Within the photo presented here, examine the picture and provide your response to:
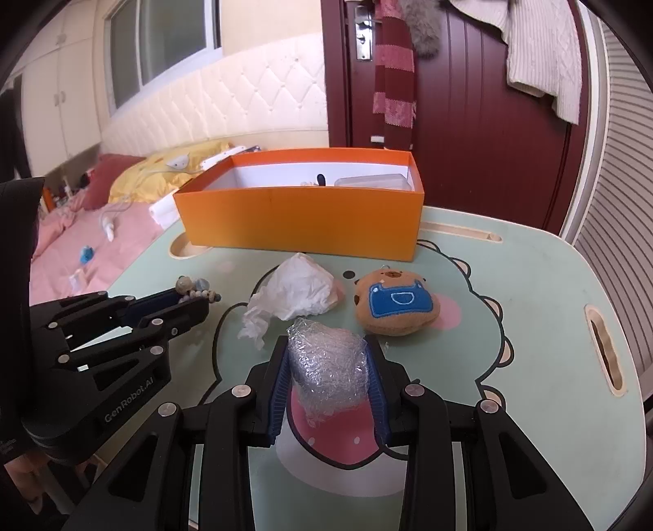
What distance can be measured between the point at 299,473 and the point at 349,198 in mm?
181

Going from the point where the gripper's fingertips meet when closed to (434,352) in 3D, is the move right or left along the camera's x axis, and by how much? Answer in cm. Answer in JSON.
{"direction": "right", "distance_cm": 6.9}

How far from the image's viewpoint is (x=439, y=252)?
22.2 cm

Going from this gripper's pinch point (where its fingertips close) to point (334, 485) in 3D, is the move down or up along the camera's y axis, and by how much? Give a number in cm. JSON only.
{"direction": "down", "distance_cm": 6.6}

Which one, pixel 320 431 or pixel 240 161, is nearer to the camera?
pixel 320 431

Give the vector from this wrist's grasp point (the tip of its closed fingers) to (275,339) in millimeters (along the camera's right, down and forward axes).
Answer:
(-35, 5, 33)

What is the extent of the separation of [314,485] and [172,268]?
0.24 m

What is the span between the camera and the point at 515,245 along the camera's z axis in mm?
224

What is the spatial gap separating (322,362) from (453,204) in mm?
762

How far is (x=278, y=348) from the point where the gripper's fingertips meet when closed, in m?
0.03

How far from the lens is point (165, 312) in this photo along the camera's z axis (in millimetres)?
126

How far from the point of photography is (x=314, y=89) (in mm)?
606

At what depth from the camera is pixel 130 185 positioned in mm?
702

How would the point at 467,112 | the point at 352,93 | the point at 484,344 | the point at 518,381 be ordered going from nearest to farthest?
the point at 518,381
the point at 484,344
the point at 467,112
the point at 352,93

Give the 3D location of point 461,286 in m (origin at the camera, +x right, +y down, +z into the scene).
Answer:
(0.113, 0.007, 0.188)

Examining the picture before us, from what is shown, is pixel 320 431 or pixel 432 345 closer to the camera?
pixel 320 431

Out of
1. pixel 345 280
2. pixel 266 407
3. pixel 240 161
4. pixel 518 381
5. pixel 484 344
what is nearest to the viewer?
pixel 266 407

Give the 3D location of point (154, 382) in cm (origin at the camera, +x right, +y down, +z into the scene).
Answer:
(-7.7, 4.7, 8.7)

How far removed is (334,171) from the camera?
288mm

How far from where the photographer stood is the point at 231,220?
219mm

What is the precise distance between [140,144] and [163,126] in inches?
12.05

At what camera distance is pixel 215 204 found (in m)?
0.21

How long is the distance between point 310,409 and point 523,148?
80.3 centimetres

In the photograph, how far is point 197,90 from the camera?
0.71 metres

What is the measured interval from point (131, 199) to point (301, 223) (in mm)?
927

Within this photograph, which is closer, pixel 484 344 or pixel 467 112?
pixel 484 344

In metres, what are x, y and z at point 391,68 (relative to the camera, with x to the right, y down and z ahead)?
(0.156, -0.500, 0.429)
